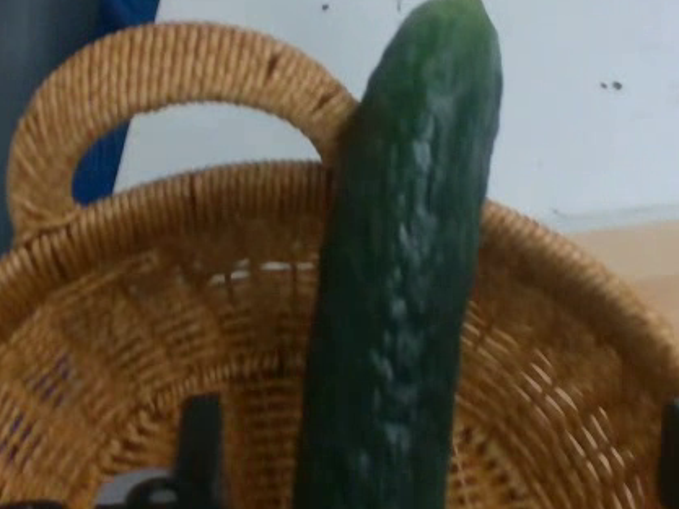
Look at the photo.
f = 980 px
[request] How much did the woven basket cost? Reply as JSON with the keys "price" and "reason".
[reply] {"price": null, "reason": "I can't tell what it cost from a photo."}
[request] how far apart the cucumber seen at (399, 329) and pixel (155, 264)
Report lengths in cm. A rough figure will do.
[reply] about 11 cm
[request] In this picture, how far from the camera is pixel (155, 264) in cm? A rough figure will do.
[reply] about 31 cm
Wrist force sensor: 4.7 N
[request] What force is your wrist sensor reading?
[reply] 4.7 N
[request] Would you say pixel (70, 140) or pixel (279, 374) is farther from the camera?
[reply] pixel (279, 374)
[request] Tell me which of pixel (153, 226) and the cucumber seen at (399, 329) sits nearer to the lens.
[reply] the cucumber seen at (399, 329)
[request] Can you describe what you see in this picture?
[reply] A dark green cucumber is held up over a round, woven brown basket with a looped handle, with a white surface behind it.
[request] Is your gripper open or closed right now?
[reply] It looks open.
